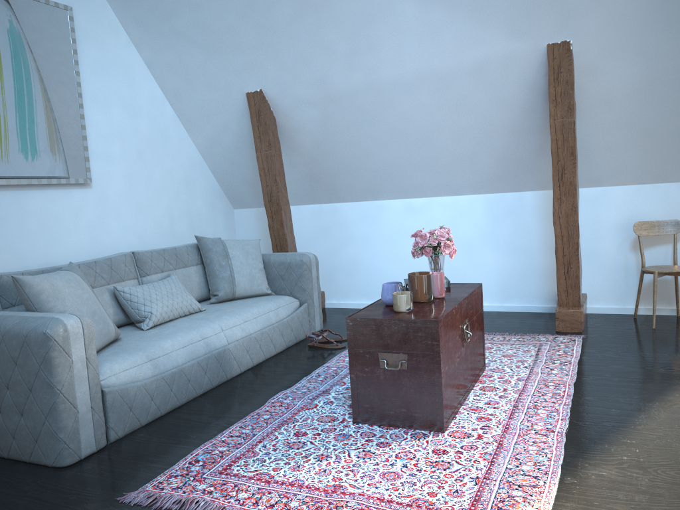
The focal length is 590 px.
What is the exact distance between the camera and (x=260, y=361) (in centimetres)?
374

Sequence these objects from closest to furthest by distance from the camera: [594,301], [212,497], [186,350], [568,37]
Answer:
[212,497] → [186,350] → [568,37] → [594,301]

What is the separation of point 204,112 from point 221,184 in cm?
81

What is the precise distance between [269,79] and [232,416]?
104 inches

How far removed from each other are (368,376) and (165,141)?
3.11 meters

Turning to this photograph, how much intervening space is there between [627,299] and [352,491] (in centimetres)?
316

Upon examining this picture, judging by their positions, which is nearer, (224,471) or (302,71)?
(224,471)

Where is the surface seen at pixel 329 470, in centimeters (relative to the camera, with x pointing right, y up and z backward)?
(-4, -81, -222)

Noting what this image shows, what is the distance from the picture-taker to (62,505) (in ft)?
6.91

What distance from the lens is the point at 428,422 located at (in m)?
2.52

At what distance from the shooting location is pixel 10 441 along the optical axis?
249 centimetres

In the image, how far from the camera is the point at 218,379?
3.32 meters

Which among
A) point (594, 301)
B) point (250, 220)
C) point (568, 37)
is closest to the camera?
point (568, 37)

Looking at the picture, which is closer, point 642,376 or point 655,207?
point 642,376

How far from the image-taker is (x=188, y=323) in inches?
136

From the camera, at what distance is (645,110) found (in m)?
3.80

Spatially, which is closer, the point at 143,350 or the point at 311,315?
the point at 143,350

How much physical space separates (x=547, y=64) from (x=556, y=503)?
2.81 m

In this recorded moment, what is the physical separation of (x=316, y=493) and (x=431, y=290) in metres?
1.15

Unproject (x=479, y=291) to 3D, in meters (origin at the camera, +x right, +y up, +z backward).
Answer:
(0.75, -0.20, -3.19)

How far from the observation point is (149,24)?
436 centimetres

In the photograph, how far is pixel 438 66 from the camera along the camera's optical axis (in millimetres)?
3972

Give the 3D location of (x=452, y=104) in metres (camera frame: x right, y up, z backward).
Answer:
(0.80, 1.06, -4.16)
